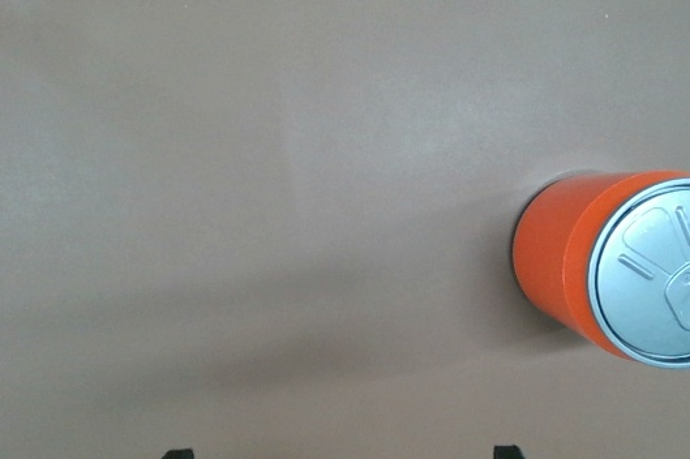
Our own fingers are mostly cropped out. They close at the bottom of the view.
how far up or down should you move the gripper, in its own frame, to line up on the can? Round it.

up by 4 centimetres

does the gripper need to shift left to line up with the can
(yes/no)

no

what depth is the can at
Round it.

42 centimetres

